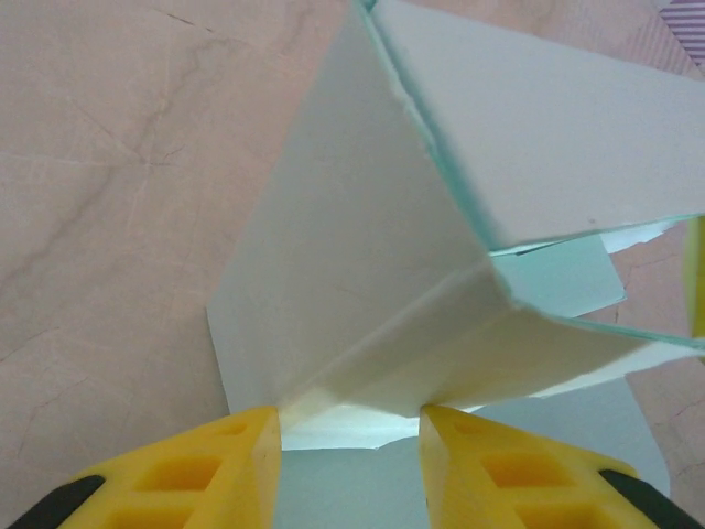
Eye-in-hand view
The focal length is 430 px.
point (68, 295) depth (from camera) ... 11.6cm
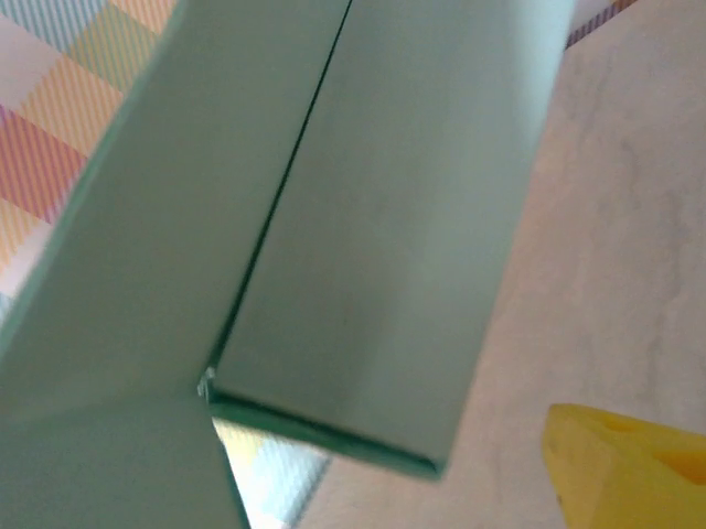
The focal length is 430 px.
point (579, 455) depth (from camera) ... 8.1cm
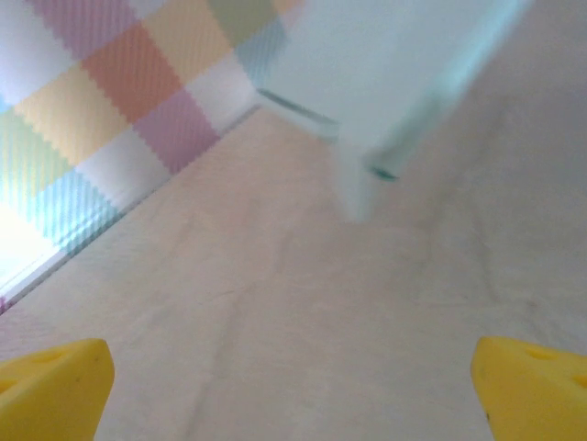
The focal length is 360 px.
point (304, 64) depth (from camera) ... 17.9cm
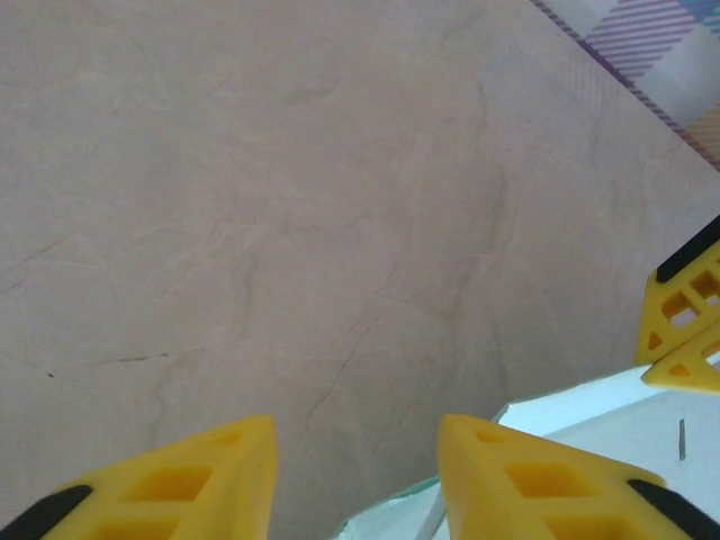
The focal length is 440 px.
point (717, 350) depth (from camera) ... 15.0cm
